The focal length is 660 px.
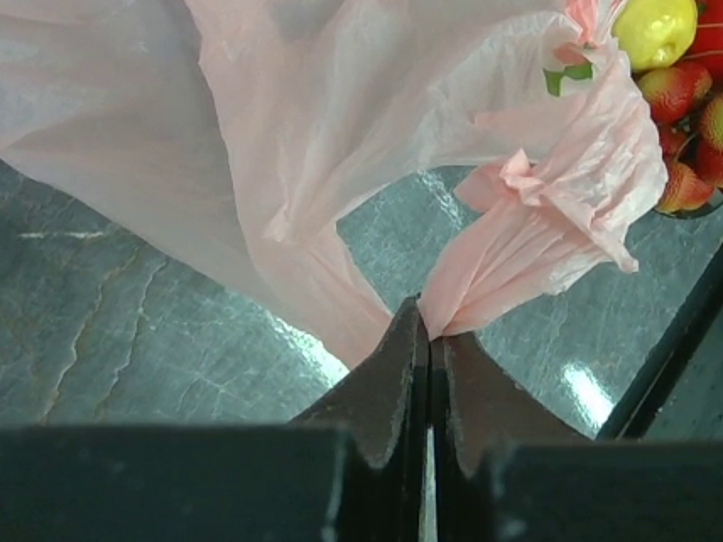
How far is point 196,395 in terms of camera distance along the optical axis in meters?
0.340

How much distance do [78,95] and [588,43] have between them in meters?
0.225

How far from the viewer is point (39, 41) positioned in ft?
0.938

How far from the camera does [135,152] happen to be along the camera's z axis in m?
0.310

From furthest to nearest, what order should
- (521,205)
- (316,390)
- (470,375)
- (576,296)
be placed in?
(576,296) → (316,390) → (521,205) → (470,375)

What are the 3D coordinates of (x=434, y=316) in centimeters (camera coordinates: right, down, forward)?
(1.4, 0.9, 12.7)

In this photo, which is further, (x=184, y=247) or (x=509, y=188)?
(x=184, y=247)

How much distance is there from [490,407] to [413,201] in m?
0.322

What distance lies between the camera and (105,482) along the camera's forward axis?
34 millimetres

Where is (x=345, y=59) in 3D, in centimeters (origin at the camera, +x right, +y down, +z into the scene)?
(-0.5, -6.6, 20.4)

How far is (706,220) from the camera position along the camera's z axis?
54.1 cm

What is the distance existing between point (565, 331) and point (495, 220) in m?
0.357

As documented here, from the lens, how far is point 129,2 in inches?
11.19

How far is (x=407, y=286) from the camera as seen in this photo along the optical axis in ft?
1.304

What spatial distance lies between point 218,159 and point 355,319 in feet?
0.552

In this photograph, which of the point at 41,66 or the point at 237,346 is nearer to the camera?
the point at 41,66

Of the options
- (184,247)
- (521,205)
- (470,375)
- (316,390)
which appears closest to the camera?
(470,375)

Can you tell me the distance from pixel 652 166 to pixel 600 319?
14.35 inches

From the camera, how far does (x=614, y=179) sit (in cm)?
12.7

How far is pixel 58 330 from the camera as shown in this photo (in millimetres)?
313

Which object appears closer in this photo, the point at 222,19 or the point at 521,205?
the point at 521,205

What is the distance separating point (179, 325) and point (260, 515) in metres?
0.316

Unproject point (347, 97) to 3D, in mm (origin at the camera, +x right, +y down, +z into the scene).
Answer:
(-4, -53, 201)
